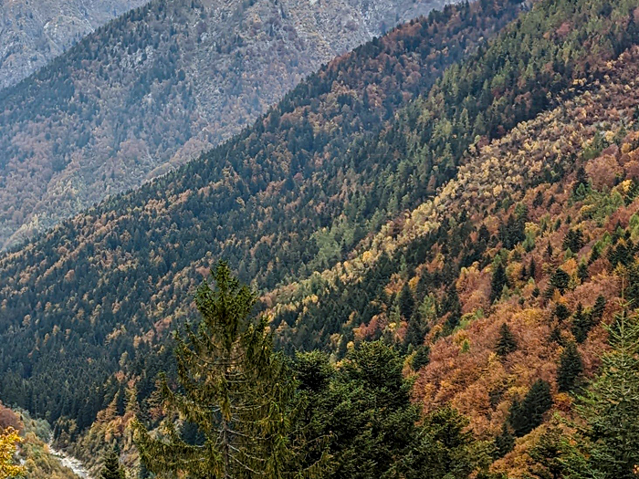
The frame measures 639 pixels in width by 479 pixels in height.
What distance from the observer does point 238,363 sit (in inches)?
1445

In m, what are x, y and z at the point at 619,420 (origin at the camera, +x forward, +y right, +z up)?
(29.84, 9.61, -5.96)

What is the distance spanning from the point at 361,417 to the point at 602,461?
19.2 metres

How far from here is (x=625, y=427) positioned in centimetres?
2966

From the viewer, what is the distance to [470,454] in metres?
56.2

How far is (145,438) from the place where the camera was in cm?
3570

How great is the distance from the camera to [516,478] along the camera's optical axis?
56.8m

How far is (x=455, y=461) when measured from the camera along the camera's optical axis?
51787mm

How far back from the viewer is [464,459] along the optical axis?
53237 millimetres

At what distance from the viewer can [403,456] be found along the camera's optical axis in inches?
1846

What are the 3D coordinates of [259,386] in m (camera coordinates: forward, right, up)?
(36.53, -3.05, -6.59)

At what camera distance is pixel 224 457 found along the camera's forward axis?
36.2m

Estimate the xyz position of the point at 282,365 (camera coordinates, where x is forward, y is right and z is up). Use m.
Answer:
(41.71, -2.31, -6.41)
